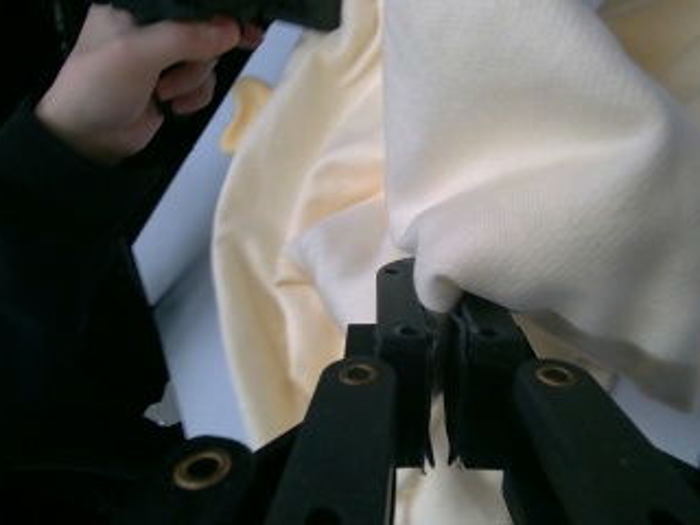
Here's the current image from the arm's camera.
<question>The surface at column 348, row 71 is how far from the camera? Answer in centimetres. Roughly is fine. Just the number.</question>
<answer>27</answer>
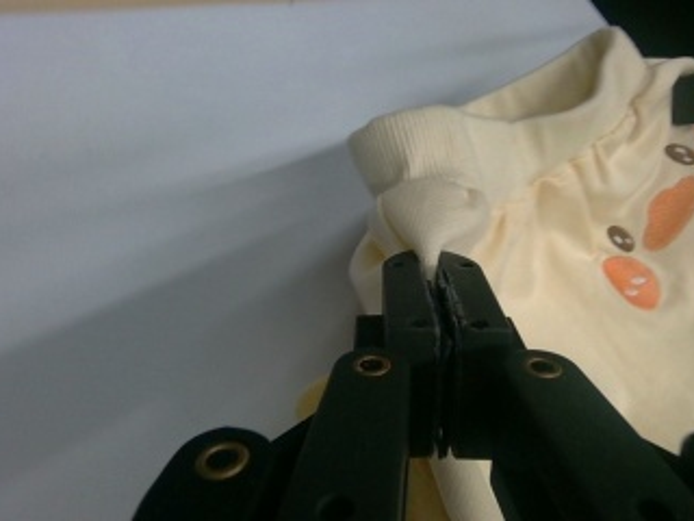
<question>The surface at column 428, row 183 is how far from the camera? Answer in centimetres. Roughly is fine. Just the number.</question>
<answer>15</answer>
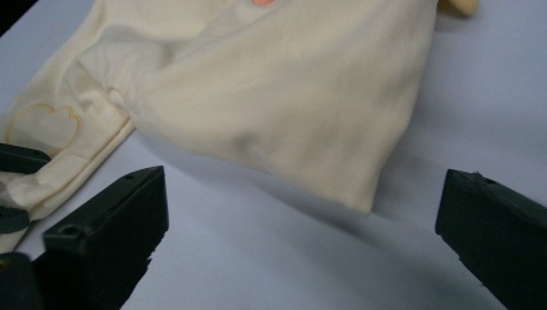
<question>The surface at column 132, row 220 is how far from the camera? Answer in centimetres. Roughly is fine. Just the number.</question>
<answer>7</answer>
